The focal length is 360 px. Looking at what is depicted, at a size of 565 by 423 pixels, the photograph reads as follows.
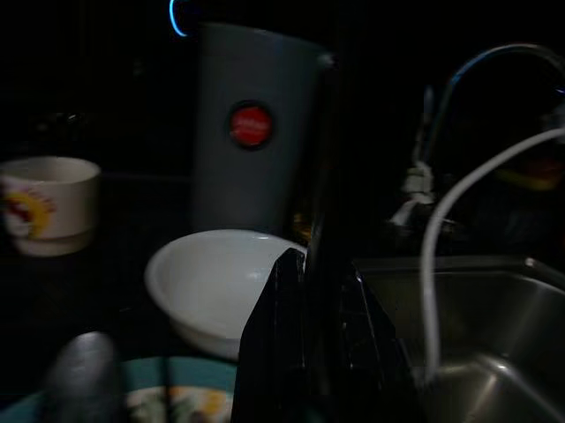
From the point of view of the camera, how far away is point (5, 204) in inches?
12.85

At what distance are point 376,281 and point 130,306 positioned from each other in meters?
0.320

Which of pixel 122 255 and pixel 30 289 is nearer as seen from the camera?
pixel 30 289

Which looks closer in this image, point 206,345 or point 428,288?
point 206,345

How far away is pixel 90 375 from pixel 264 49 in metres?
0.276

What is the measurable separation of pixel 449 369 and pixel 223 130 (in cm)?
52.1

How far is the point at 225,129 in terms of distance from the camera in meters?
0.340

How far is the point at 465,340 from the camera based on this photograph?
588 mm

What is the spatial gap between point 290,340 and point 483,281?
590mm

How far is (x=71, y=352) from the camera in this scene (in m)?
0.212

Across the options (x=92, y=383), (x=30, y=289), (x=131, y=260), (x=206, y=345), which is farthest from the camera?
(x=131, y=260)

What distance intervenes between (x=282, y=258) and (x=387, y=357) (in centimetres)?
3.6

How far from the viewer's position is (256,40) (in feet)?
1.016

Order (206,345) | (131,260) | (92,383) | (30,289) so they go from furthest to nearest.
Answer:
1. (131,260)
2. (30,289)
3. (206,345)
4. (92,383)

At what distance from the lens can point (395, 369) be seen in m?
0.064

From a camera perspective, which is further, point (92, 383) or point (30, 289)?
point (30, 289)

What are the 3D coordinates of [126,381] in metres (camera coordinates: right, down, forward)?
(-0.100, 0.107, 0.223)

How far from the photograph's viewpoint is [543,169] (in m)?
0.595

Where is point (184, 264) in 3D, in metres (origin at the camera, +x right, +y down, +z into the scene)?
(-0.094, 0.050, 0.331)

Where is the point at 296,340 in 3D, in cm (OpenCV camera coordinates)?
(0.2, 2.5, 6.8)

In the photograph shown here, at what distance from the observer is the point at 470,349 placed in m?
0.594

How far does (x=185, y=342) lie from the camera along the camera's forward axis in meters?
0.272
